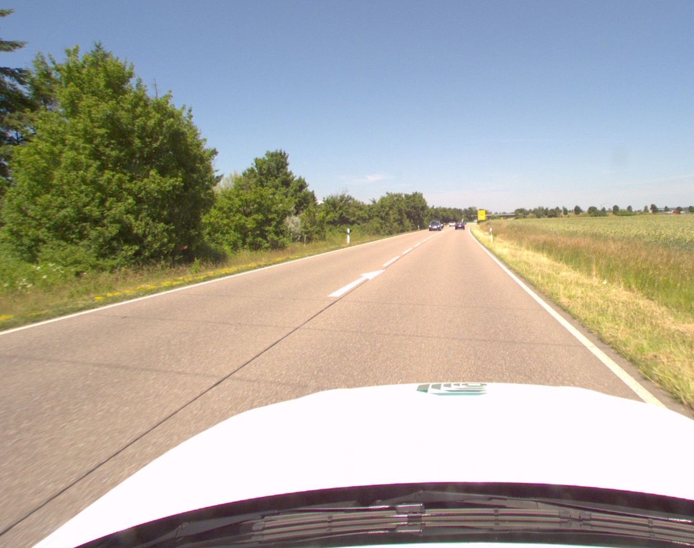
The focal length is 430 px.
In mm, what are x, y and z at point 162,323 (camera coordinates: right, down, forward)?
(-2687, 689, 7611)

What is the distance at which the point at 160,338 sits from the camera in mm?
6572

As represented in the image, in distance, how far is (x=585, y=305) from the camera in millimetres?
6776

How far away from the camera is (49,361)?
5.96 metres

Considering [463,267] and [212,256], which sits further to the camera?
[212,256]

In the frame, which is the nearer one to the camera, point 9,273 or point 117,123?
point 9,273

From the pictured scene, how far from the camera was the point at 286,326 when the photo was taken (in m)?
6.82

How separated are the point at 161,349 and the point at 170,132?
483 inches

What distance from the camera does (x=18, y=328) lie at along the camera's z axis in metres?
7.82

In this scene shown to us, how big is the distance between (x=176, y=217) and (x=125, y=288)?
5.56 m

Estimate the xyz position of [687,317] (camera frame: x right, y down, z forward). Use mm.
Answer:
(5491, 761, 6104)

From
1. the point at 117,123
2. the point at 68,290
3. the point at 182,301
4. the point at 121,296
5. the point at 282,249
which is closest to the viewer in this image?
the point at 182,301

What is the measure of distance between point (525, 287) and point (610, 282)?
2538 mm

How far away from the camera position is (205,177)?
18.2 meters

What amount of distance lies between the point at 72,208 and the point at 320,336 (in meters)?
12.3

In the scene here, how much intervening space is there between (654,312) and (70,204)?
15501 mm

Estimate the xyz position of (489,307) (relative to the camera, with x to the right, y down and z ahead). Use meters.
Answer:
(2.50, 0.60, 7.33)

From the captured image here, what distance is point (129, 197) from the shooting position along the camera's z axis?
50.9ft

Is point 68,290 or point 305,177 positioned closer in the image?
point 68,290

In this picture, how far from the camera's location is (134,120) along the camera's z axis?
15.2 meters

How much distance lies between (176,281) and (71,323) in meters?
4.77

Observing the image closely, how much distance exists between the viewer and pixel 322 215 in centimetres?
3657

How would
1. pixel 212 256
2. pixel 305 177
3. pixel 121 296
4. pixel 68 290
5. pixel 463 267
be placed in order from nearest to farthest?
pixel 121 296, pixel 68 290, pixel 463 267, pixel 212 256, pixel 305 177
